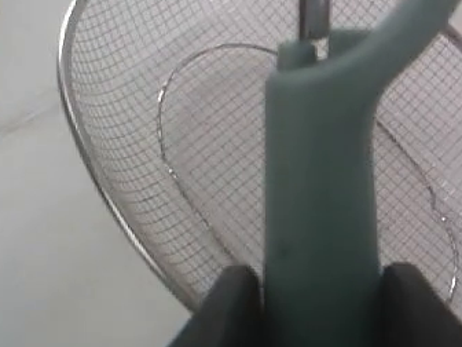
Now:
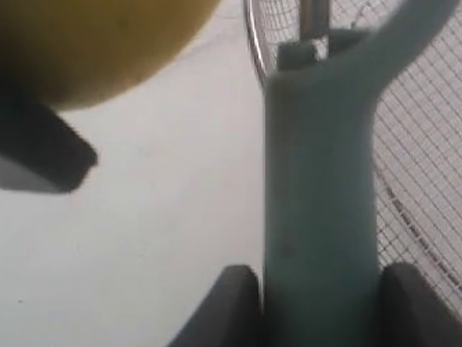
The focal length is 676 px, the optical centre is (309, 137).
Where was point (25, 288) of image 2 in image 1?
out of view
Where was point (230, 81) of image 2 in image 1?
[63, 140]
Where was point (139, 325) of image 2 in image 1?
out of view
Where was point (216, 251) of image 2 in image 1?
[55, 275]
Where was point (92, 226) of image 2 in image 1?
out of view
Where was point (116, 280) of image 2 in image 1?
out of view
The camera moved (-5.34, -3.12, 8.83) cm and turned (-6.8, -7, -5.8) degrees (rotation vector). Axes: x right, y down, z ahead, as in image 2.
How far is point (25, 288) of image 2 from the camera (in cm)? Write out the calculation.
Same point in image 1: out of view, so can't triangulate
Depth by eye: about 27.5 cm
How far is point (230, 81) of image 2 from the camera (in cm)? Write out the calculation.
Same point in image 1: (63, 140)
Lens distortion: small
Corrected for the turn = (63, 140) rotated by (6.8, 7, 5.8) degrees = (156, 41)
Shift in x = 156 - 230 = -74 px
Pixels from centre = 156 - 309 = -153 px
Depth = (focal length * move right - pixels from centre * move ahead) / shift = (676 * (-5.34) - (-153) * 8.83) / (-74) = (-3609.84 - (-1350.99)) / (-74) = -2258.85 / (-74) = 30.5 cm
